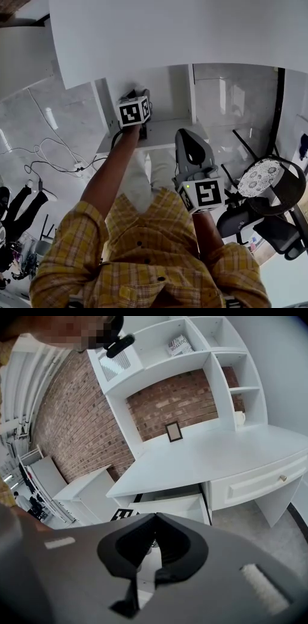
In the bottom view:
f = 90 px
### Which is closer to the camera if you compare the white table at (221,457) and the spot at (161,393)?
The white table at (221,457)

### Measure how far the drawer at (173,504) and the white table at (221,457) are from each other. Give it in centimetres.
25.6 centimetres

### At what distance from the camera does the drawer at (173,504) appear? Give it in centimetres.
35.5 centimetres

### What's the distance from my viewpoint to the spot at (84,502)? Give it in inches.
26.9 inches

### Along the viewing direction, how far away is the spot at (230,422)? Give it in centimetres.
43.2 centimetres

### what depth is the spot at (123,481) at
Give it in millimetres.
407 millimetres

